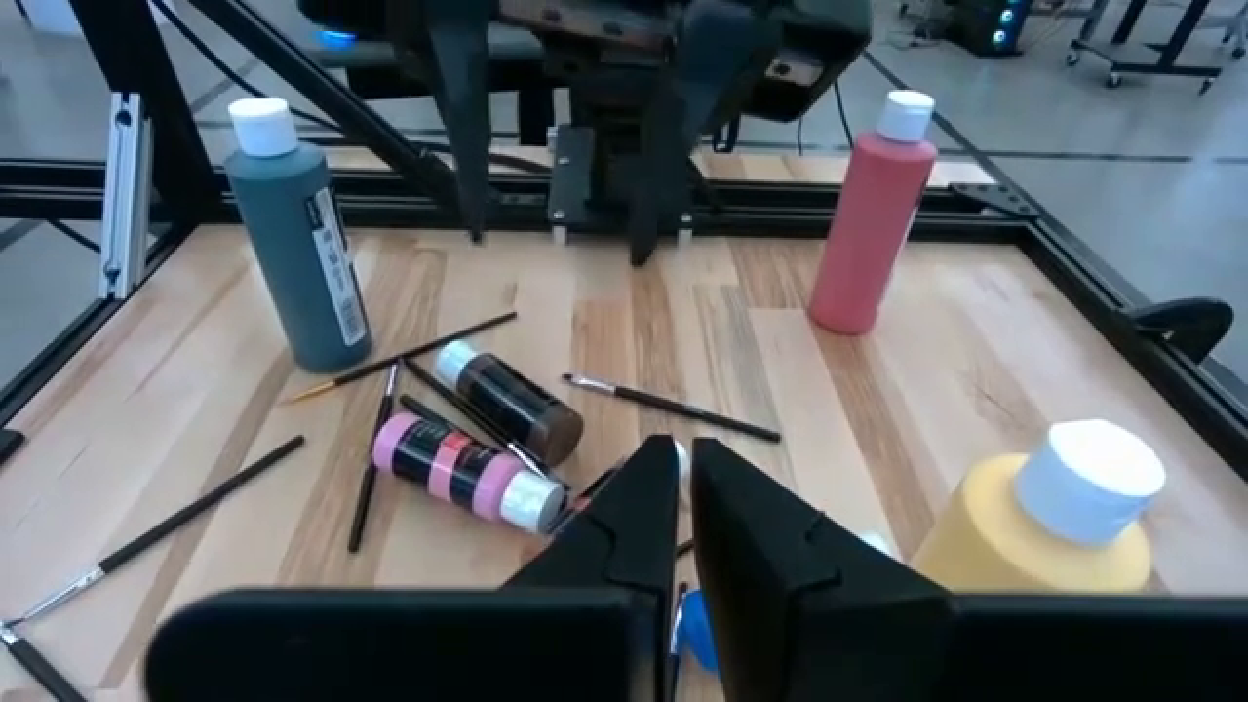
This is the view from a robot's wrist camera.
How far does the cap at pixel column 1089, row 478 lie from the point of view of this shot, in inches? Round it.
Roughly 6 inches.
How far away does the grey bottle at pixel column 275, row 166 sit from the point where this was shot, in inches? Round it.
I'd estimate 13 inches.
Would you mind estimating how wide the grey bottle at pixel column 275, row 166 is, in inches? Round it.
Just about 2 inches.
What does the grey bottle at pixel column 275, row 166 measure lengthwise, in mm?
About 162 millimetres.
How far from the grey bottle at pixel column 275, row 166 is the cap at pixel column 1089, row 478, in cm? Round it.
36 centimetres
